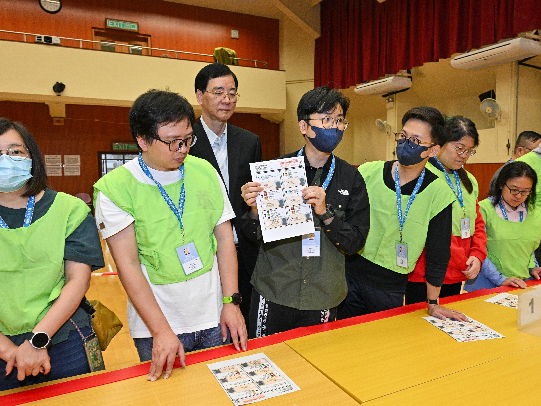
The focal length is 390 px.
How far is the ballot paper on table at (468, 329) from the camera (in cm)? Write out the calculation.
Opposite edges: (422, 317), (503, 336)
Real size ≈ 34.4 cm
Size in the image = √((503 - 422)² + (336 - 317)²) = 83 px
Depth = focal length · real size / size in the image = 390 · 34.4 / 83 = 161.6 cm
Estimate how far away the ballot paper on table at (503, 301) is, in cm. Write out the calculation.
Opposite edges: (485, 300), (517, 307)
Real size ≈ 17.2 cm
Size in the image = √((517 - 485)² + (307 - 300)²) = 33 px
Depth = focal length · real size / size in the image = 390 · 17.2 / 33 = 203.3 cm
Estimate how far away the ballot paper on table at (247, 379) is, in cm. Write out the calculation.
Opposite edges: (207, 364), (299, 389)
Real size ≈ 29.7 cm
Size in the image = √((299 - 207)² + (389 - 364)²) = 95 px
Depth = focal length · real size / size in the image = 390 · 29.7 / 95 = 121.9 cm
